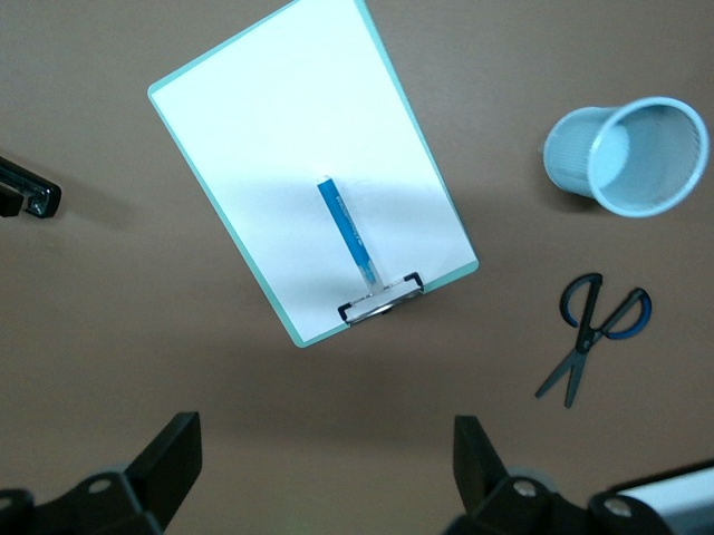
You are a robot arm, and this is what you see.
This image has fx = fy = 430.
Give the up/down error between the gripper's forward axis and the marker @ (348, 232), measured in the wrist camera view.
up: 6.5 cm

